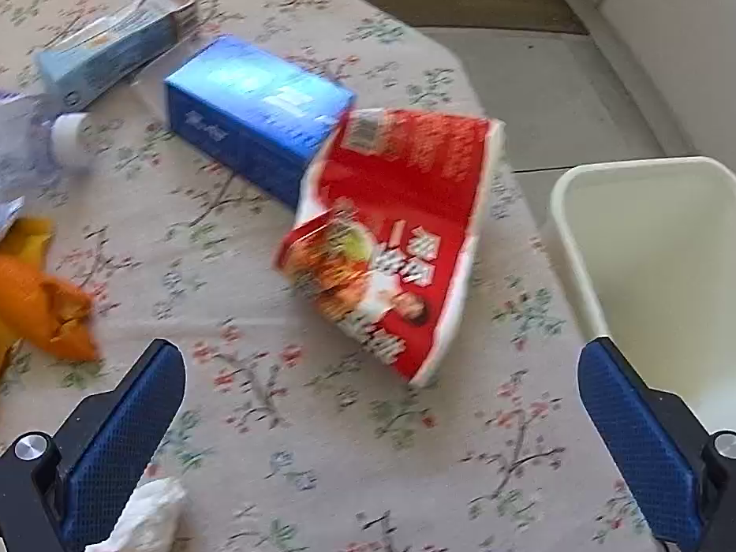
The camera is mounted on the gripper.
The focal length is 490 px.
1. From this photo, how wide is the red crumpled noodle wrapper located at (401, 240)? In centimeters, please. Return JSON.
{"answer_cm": 9.0}
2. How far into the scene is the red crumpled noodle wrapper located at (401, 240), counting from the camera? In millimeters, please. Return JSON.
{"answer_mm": 239}
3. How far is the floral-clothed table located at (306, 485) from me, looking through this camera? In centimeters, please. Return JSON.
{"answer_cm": 19.9}
